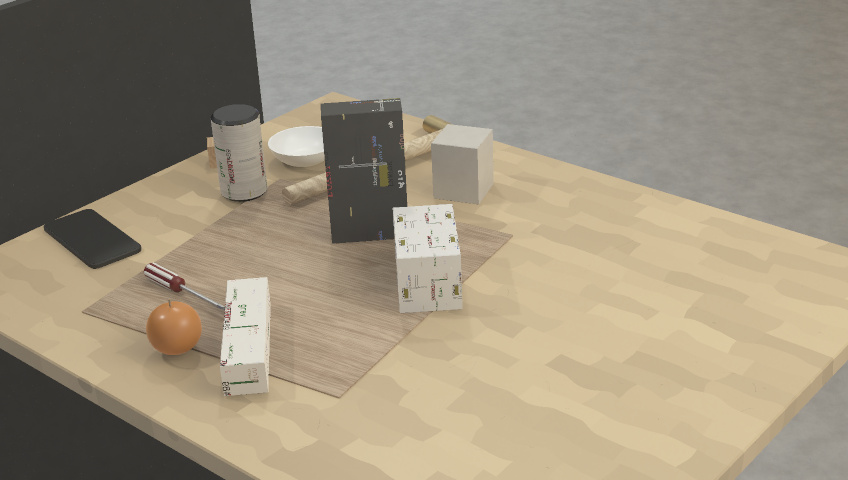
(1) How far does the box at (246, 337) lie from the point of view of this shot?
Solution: 4.7 ft
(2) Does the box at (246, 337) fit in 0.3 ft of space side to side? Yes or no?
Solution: yes
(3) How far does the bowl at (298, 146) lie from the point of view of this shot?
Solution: 6.4 ft
